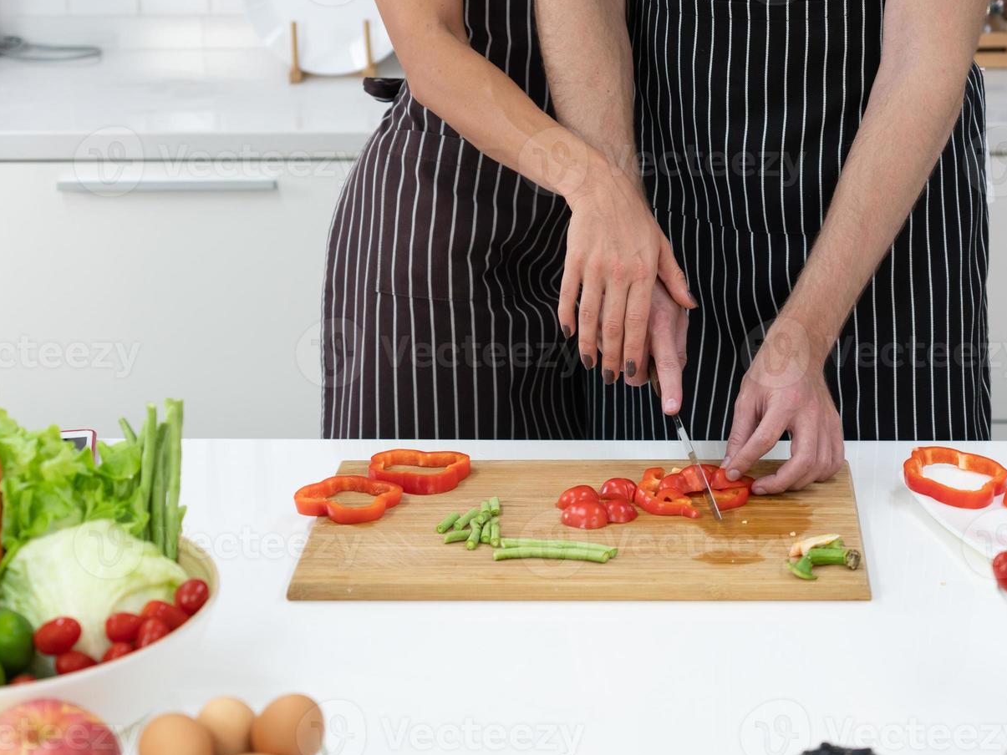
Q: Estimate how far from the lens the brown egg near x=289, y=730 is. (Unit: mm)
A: 1107 millimeters
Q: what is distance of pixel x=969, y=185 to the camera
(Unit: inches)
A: 71.9 inches
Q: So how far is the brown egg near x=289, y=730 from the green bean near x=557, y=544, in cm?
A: 36.9 centimeters
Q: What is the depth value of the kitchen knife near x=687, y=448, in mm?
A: 1576 millimeters
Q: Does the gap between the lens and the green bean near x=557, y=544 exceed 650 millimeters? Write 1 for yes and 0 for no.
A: 1
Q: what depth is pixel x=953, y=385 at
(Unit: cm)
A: 183.2 centimeters
